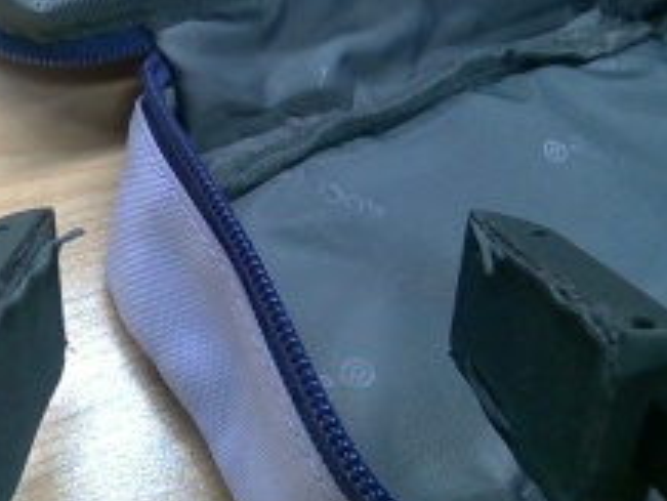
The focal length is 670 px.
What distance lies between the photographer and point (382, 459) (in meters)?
0.127

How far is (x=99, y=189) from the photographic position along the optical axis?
0.149 metres

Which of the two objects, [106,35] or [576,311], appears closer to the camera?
[576,311]

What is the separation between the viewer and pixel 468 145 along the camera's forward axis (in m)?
0.182

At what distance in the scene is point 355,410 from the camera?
0.130 meters

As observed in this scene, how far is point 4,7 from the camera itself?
13.2cm

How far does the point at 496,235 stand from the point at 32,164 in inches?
4.23

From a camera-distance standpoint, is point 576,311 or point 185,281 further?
point 185,281

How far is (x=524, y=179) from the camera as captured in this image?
18.2 centimetres

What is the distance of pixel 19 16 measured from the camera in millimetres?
131

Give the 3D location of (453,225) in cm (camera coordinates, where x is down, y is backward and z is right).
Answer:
(-0.6, -16.4, 2.7)

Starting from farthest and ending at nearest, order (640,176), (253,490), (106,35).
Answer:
(640,176), (106,35), (253,490)

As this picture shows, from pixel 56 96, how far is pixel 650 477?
145 millimetres

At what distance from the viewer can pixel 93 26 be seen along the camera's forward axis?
138 millimetres

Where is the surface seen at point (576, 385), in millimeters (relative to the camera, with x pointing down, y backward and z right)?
(15, -78, 26)

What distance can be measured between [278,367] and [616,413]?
4.3cm

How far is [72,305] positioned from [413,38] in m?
0.116
